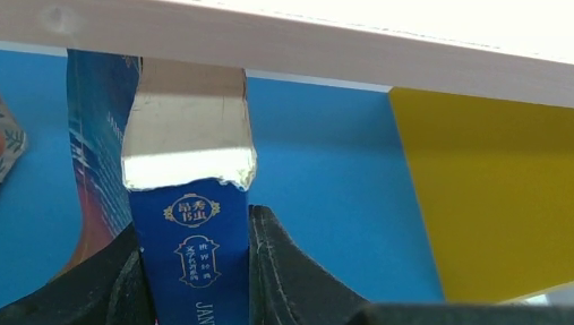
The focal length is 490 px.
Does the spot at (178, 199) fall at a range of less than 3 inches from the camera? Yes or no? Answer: No.
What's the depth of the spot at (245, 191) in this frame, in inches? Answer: 3.9 inches.
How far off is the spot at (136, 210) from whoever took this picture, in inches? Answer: 3.8 inches.
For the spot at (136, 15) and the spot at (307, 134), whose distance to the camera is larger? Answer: The spot at (307, 134).
